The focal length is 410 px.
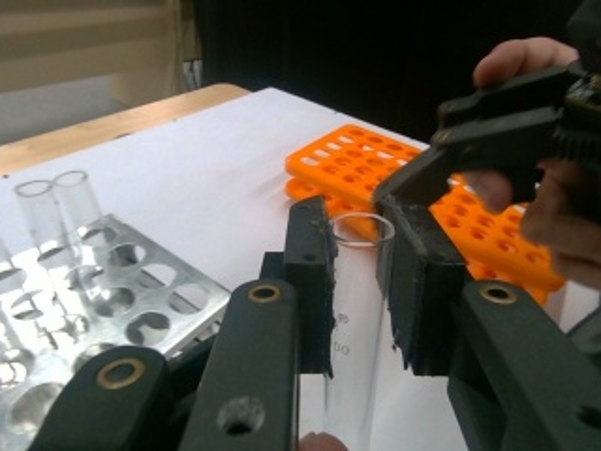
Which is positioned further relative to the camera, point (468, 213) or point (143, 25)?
point (143, 25)

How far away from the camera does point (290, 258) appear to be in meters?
0.084

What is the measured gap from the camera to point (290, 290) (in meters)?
0.076

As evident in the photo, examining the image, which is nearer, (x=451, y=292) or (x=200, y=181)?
(x=451, y=292)

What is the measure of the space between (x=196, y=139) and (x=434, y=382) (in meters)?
0.372

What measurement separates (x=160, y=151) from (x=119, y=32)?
1.395 metres

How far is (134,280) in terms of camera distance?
0.202 meters

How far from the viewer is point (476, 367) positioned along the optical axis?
0.239ft

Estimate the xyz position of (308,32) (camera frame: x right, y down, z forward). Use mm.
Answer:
(28, -617, 1303)

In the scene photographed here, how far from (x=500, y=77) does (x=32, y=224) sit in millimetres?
229

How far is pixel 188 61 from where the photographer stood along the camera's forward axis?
178.3cm

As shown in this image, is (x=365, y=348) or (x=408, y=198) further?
(x=408, y=198)

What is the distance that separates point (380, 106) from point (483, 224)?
96.9 centimetres

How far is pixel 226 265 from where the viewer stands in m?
0.323

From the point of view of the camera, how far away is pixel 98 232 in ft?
0.740

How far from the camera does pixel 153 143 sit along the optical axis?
469 millimetres

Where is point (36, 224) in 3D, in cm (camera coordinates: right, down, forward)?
(-12.4, 0.0, 19.5)
